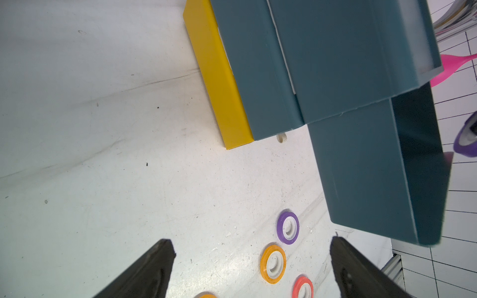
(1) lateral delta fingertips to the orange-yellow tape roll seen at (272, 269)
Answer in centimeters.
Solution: 5.0 cm to the right
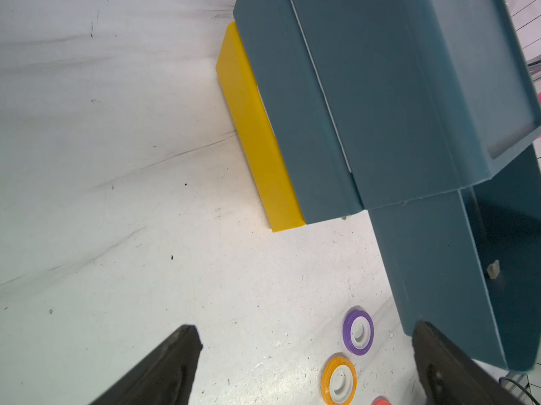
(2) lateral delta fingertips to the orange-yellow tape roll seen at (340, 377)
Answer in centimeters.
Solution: 6.0 cm to the right
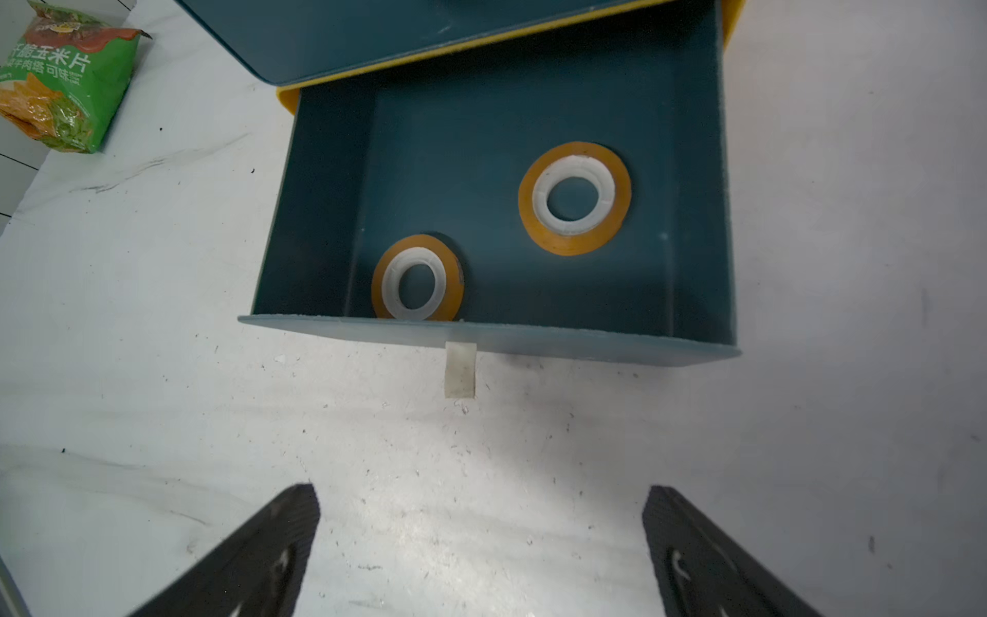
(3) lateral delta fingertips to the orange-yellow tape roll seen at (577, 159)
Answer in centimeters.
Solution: 4.7 cm to the right
